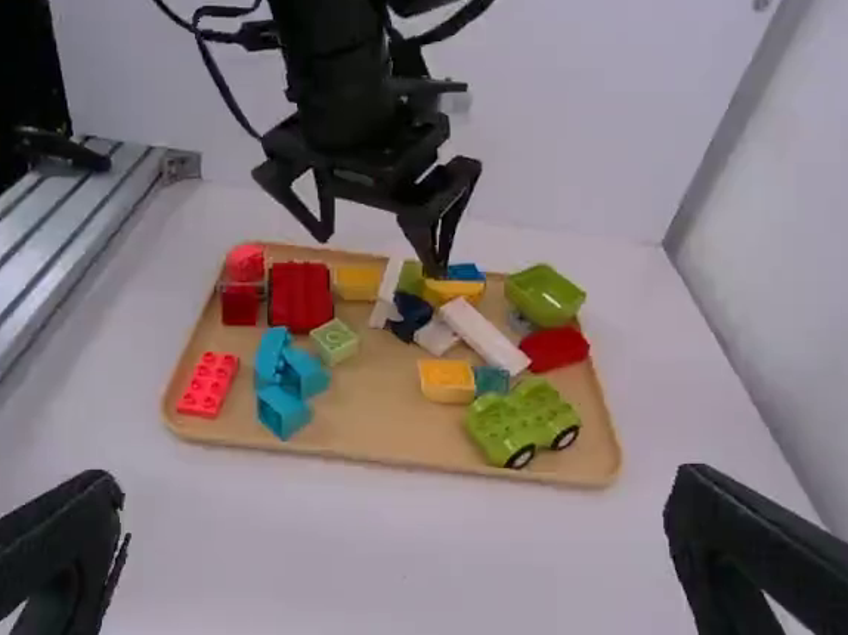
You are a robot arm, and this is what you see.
From the viewpoint of this photo, the wooden tray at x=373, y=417 is 49.0 cm away.
The Euclidean distance from the gripper fingertips to the small studded yellow plastic block at x=445, y=377 is 41.8 cm.
For the fingers to line up with the wooden tray, the hand should shift 1.9 cm to the left.
